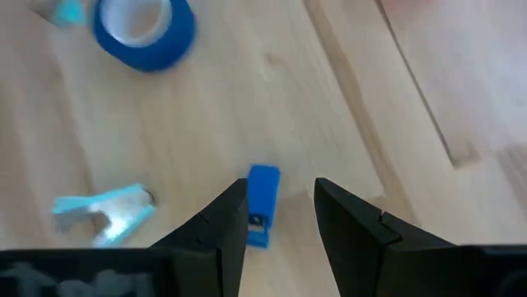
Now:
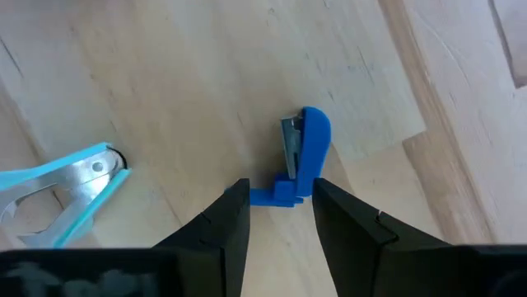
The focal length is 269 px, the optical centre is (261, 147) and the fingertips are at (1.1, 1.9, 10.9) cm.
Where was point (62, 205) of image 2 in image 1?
[97, 230]
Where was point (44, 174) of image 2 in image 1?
[94, 202]
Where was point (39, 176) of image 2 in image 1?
[91, 204]
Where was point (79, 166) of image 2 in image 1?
[119, 199]
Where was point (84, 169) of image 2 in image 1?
[122, 202]
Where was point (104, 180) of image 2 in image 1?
[135, 212]
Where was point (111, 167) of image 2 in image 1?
[142, 203]
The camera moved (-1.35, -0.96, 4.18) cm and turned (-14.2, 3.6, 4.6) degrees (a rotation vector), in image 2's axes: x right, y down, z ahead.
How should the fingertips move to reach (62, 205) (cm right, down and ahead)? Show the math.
Match in image 1: (97, 230)
Lens distortion: small
Corrected for the turn = (97, 230) rotated by (14.2, -3.6, -4.6) degrees = (87, 176)
Disparity in y = 176 - 205 = -29 px
Pixels from centre = 176 - 147 = 29 px
Depth = (focal length * move down - pixels from centre * move ahead) / disparity = (269 * (-0.96) - 29 * 4.18) / (-29) = (-258.24 - 121.22) / (-29) = -379.46 / (-29) = 13.1 cm
Right of the camera = (x - centre x) * depth / focal length = (62 - 261) * 13.1 / 269 = -9.7 cm
Down from the camera = (y - centre y) * depth / focal length = (205 - 147) * 13.1 / 269 = 2.8 cm
From the fingertips = (right, down, depth) - fingertips = (-9.7, 2.8, 13.1) - (1.1, 1.9, 10.9) = (-10.8, 0.9, 2.2) cm
If I closed now, would that point be between the fingertips? no
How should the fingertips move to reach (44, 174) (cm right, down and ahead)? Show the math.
Match in image 1: (94, 202)
Lens distortion: small
Corrected for the turn = (94, 202) rotated by (14.2, -3.6, -4.6) degrees = (77, 150)
Disparity in x = 77 - 44 = 33 px
Pixels from centre = 77 - 261 = -184 px
Depth = (focal length * move right - pixels from centre * move ahead) / disparity = (269 * (-1.35) - (-184) * 4.18) / 33 = (-363.15 - (-769.12)) / 33 = 405.97 / 33 = 12.3 cm
Right of the camera ≈ -10.1 cm
Down from the camera ≈ 1.3 cm
From the fingertips = (right, down, depth) - fingertips = (-10.1, 1.3, 12.3) - (1.1, 1.9, 10.9) = (-11.2, -0.6, 1.4) cm
If I closed now, would that point be between the fingertips? no
